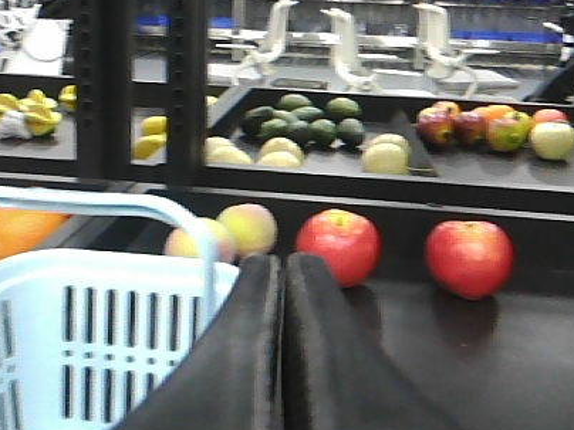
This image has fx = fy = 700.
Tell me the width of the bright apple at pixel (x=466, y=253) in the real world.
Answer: 9 centimetres
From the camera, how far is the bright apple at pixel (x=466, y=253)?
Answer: 79 centimetres
